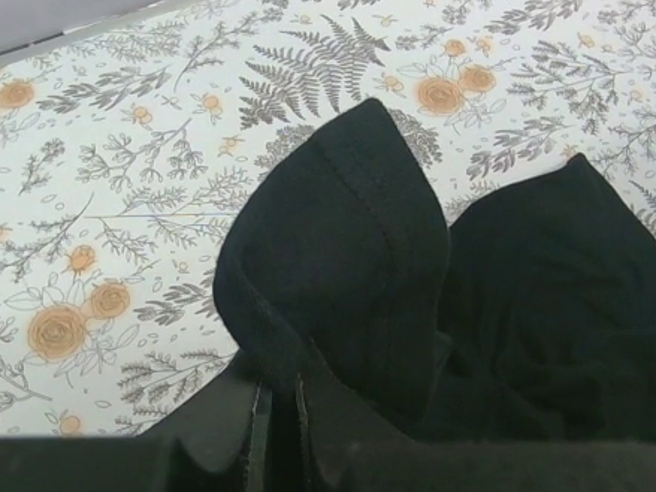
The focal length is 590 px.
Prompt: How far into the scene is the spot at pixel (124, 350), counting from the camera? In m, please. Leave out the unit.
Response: 0.388

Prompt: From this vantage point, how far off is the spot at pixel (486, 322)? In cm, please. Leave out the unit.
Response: 41.9

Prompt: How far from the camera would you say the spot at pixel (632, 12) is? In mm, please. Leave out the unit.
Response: 579

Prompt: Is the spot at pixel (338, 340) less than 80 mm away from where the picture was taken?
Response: No

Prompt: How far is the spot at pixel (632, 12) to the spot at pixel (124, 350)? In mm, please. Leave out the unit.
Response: 551

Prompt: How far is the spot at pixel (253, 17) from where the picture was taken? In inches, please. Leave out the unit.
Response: 20.8

